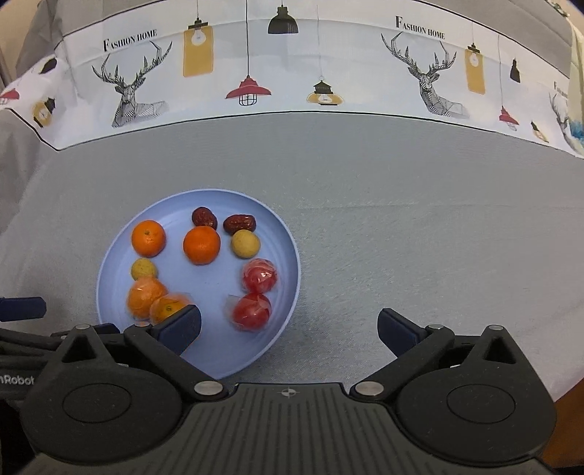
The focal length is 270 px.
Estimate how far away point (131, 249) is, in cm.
25.8
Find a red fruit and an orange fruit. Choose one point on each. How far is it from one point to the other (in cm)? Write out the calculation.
Red fruit: at (260, 276), depth ≈ 22.5 cm
Orange fruit: at (201, 244), depth ≈ 24.5 cm
Gap across the image ≈ 6.3 cm
Depth gap = 24.5 − 22.5 = 2.0 cm
Straight-line distance = √(gap across the image² + depth gap²) = √(6.3² + 2.0²) = 6.6 cm
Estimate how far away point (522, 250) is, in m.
0.271
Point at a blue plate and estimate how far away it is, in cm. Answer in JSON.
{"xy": [222, 350], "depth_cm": 21.3}
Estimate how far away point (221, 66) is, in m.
0.430
